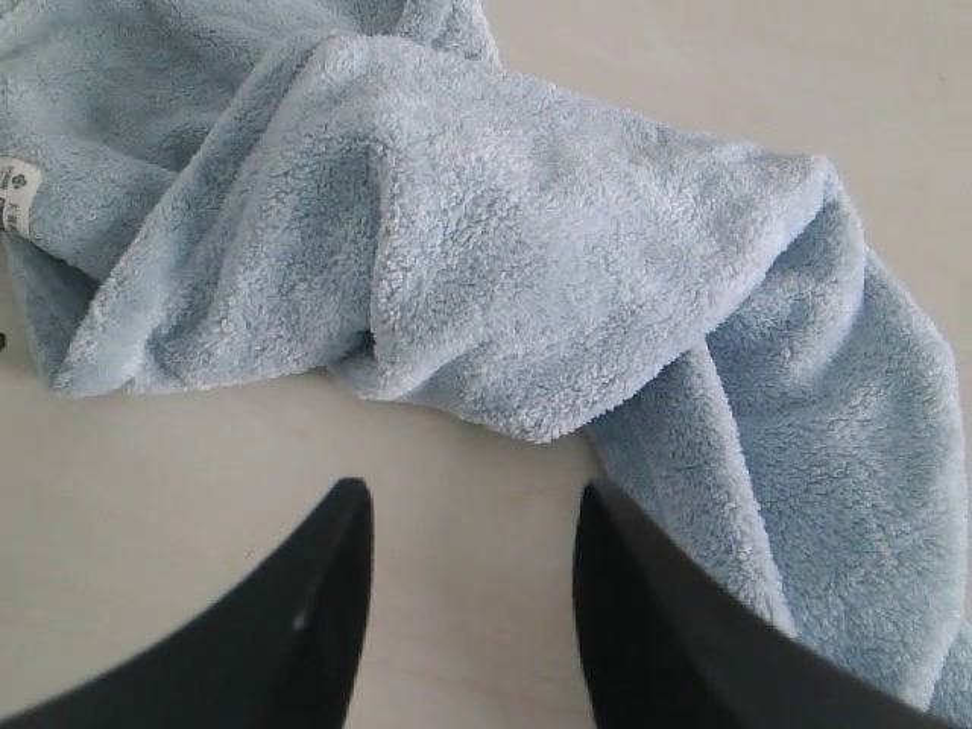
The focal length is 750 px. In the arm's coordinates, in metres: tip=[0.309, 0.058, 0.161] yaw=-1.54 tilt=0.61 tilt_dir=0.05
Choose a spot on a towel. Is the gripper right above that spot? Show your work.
Towel: pixel (167, 160)
Where the gripper would land: (474, 526)
Error right in the image ≈ -0.125 m
Error up in the image ≈ 0.139 m
Image right, in the arm's axes = (cos(yaw), sin(yaw)) = (cos(-1.54), sin(-1.54)) = (0.031, -1.000)
Image up, in the arm's axes = (-sin(yaw), cos(yaw)) = (1.000, 0.031)
Move = error right × image right + error up × image up = -0.125 × (0.031, -1.000) + 0.139 × (1.000, 0.031) = (0.135, 0.129) m
New position = tip + move = (0.309, 0.058) + (0.135, 0.129) = (0.444, 0.187) m
Length of the move = √(0.135² + 0.129²) = 0.187 m
Lined up (within 0.02 m)? 0.187 ≥ 0.02, so no
